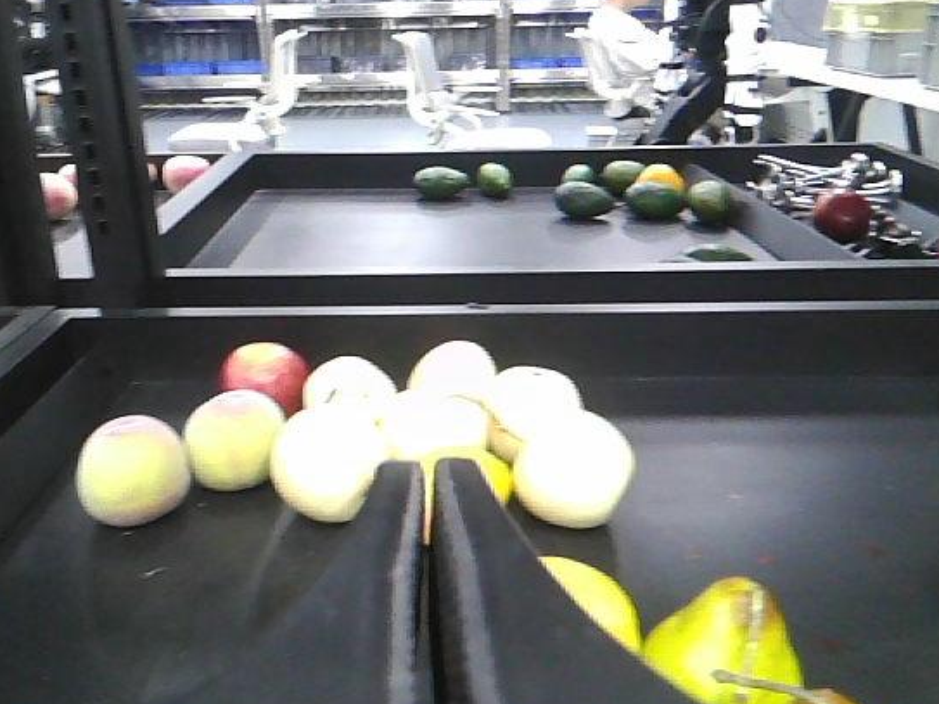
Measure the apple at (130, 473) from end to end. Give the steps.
True size ≈ 7.7 cm
Edge pixels: (117, 419), (143, 523)
Size in the image = sqrt((143 - 117)^2 + (523 - 419)^2) = 107 px
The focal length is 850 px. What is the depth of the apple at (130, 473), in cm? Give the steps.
Depth = focal length * true size / size in the image = 850 * 7.7 / 107 = 61.2 cm
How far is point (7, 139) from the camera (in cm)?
84.7
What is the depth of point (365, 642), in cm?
7.3
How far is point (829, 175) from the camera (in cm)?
145.6
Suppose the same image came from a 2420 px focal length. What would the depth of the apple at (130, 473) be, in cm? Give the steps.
Depth = focal length * true size / size in the image = 2420 * 7.7 / 107 = 174.1 cm
